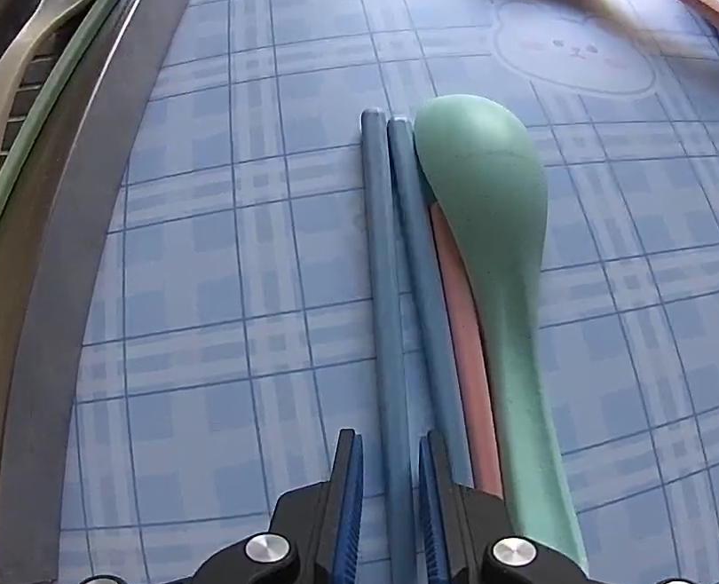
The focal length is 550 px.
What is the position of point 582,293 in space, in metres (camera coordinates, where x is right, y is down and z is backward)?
(0.063, 0.000, -0.145)

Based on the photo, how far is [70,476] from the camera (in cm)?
12.7

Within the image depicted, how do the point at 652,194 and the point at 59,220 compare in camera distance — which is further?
the point at 652,194

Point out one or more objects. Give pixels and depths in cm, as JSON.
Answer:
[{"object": "blue chopstick", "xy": [385, 283], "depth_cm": 14.3}, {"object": "beige spoon", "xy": [27, 39], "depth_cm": 16.4}, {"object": "steel utensil tray", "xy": [97, 106], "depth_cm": 12.7}, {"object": "green spoon", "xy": [493, 247], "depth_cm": 13.8}, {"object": "pink chopstick", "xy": [467, 336], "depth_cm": 13.5}]

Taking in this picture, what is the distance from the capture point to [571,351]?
13.9cm

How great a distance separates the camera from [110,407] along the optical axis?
0.439 ft

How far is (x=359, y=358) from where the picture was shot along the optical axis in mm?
139

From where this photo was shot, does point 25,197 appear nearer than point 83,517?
No

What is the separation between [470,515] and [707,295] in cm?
11.2

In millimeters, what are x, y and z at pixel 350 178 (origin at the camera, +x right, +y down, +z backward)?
(-3, -33, -159)

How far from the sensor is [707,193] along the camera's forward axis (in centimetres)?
15.8

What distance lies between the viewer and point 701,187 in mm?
159

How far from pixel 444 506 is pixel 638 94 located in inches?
6.50

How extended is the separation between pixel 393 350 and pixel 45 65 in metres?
0.179

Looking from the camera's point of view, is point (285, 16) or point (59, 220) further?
point (285, 16)

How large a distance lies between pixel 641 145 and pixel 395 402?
4.79 inches

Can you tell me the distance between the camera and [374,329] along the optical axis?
0.142 metres

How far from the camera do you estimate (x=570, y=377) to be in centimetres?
13.6
